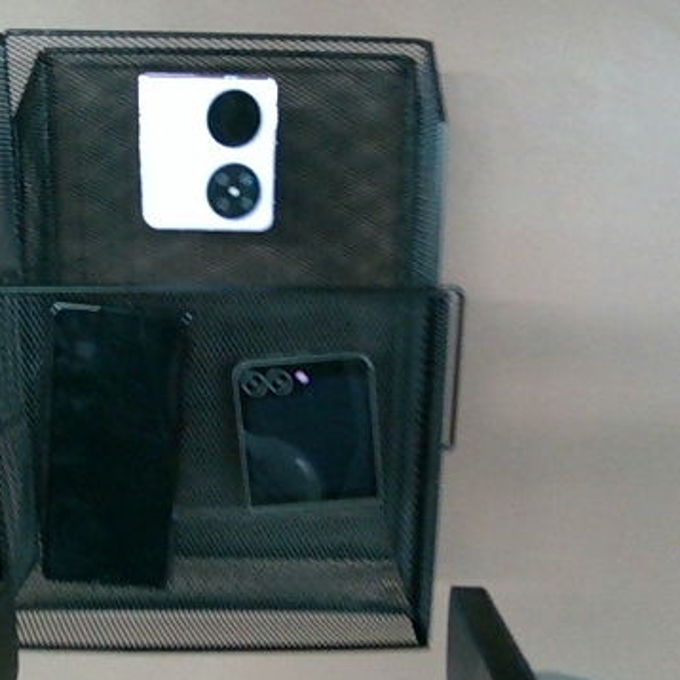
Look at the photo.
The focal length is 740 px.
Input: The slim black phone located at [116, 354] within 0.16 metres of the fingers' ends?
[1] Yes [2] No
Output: [2] No
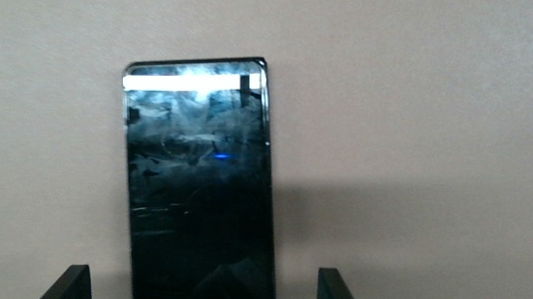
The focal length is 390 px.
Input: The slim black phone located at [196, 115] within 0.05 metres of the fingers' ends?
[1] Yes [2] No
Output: [2] No
